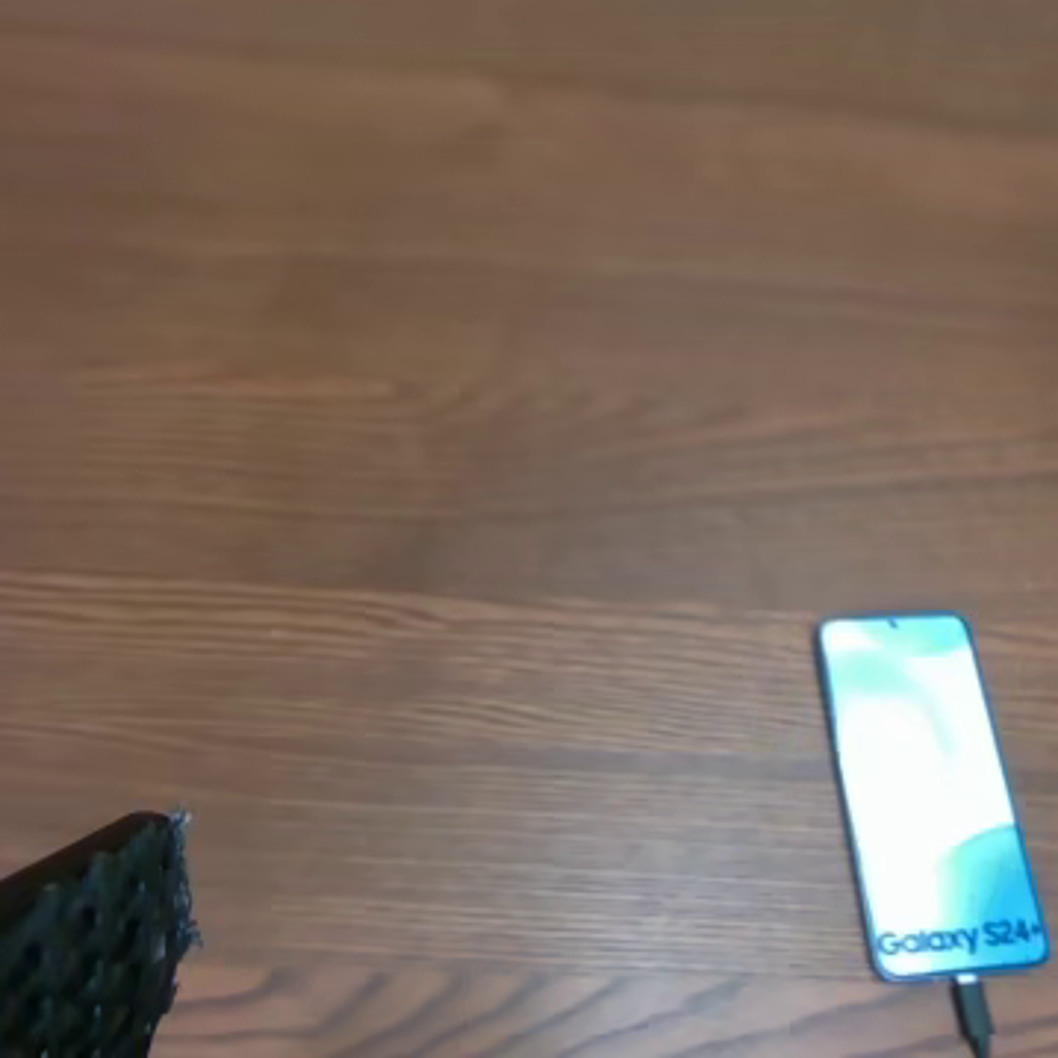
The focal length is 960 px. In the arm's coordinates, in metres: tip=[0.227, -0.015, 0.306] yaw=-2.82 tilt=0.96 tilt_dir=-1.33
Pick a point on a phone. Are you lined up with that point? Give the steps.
Phone: at (938, 853)
Where the gripper would land, going straight down: (544, 998)
Offset right in the picture ≈ 0.165 m
Offset up in the picture ≈ 0.058 m
Picture right, in the arm's axes = (cos(yaw), sin(yaw)) = (cos(-2.82), sin(-2.82)) = (-0.949, -0.316)
Picture up, in the arm's axes = (-sin(yaw), cos(yaw)) = (0.316, -0.949)
Move = offset right * picture right + offset up * picture up = 0.165 * (-0.949, -0.316) + 0.058 * (0.316, -0.949) = (-0.138, -0.107) m
Target = tip + move = (0.227, -0.015) + (-0.138, -0.107) = (0.089, -0.122) m
Length of the move = sqrt((-0.138)^2 + (-0.107)^2) = 0.175 m
Lined up (within 0.02 m)? 0.175 >= 0.02, so no
